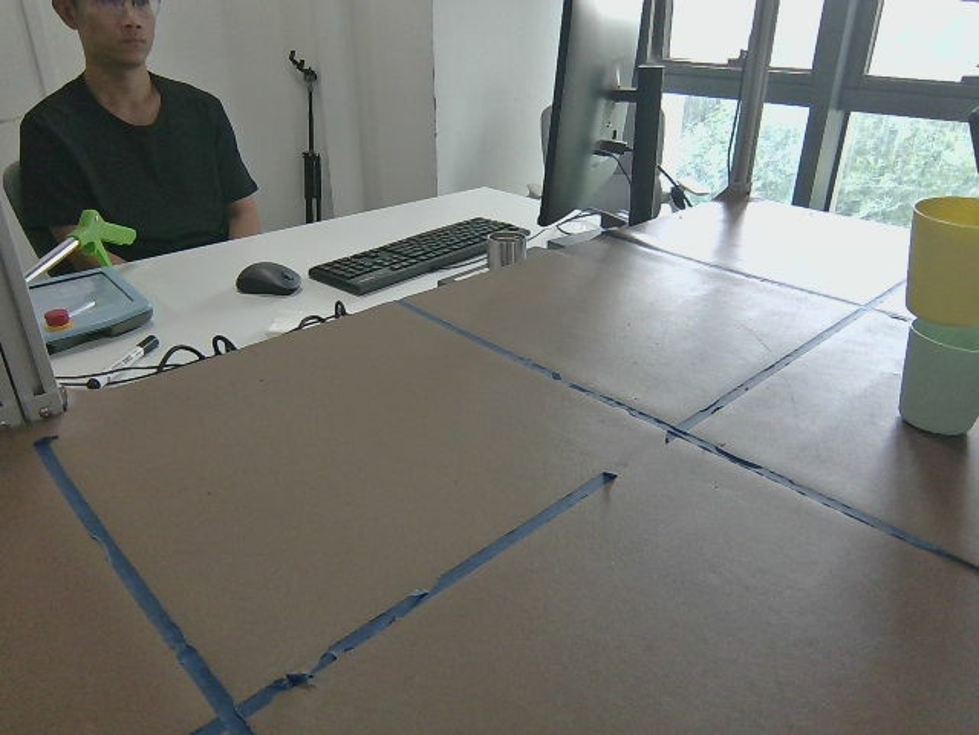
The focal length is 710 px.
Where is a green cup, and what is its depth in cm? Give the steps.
Position in the image: (939, 382)
Opposite edges: (935, 431), (949, 327)
Apparent size = sqrt((949 - 935)^2 + (431 - 327)^2) = 105 px
Real size: about 8.8 cm
Depth = focal length * real size / apparent size = 710 * 8.8 / 105 = 59.5 cm
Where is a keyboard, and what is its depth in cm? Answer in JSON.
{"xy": [375, 268], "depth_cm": 119.8}
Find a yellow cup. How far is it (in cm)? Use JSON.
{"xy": [943, 261], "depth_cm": 54.0}
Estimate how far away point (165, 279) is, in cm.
120.3
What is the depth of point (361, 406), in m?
0.64
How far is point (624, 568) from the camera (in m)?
0.45
